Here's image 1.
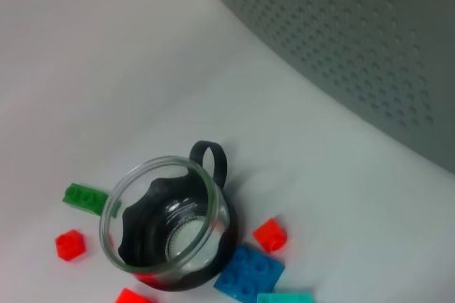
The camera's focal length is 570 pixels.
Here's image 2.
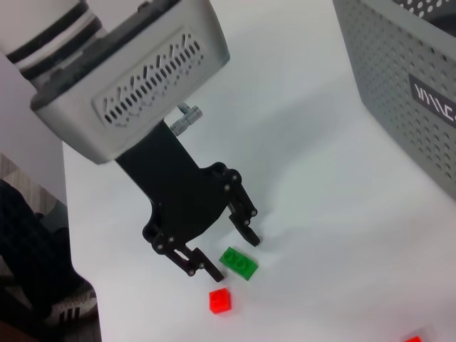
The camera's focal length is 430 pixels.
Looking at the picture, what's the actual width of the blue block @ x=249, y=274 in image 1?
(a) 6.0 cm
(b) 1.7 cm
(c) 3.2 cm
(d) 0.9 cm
c
